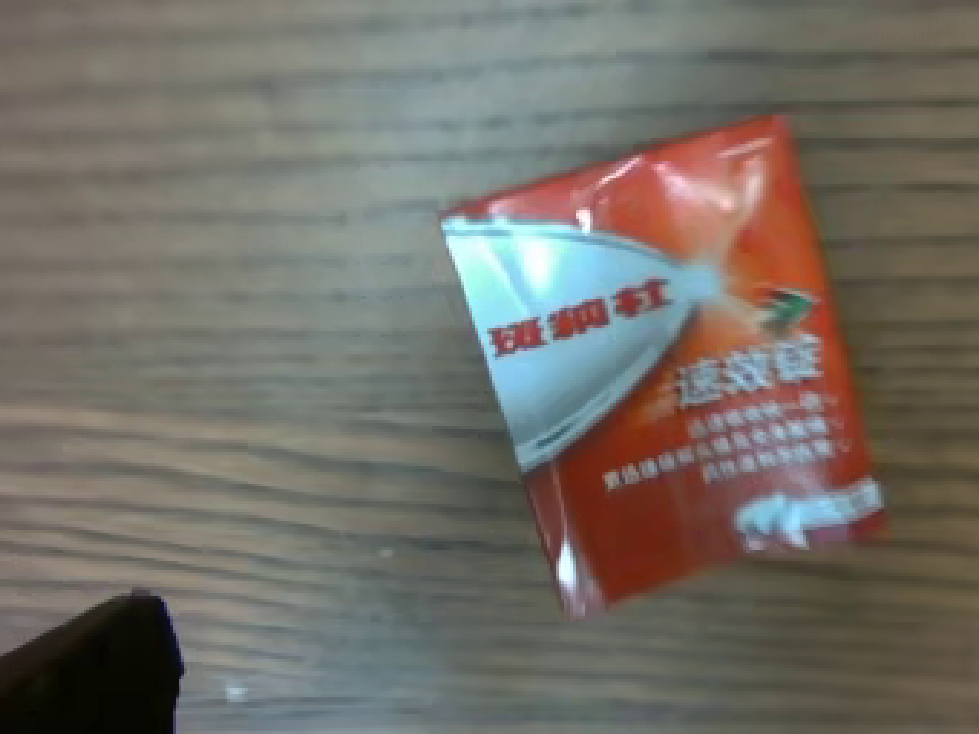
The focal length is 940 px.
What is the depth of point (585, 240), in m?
0.18
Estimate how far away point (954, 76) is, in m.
0.21
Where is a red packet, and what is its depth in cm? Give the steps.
Location: (637, 266)
Opposite edges: (610, 161), (721, 561)
Size in the image = sqrt((721 - 610)^2 + (561 - 161)^2) = 415 px
True size ≈ 8.5 cm
Depth = focal length * true size / size in the image = 940 * 8.5 / 415 = 19.3 cm
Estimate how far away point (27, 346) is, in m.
0.22
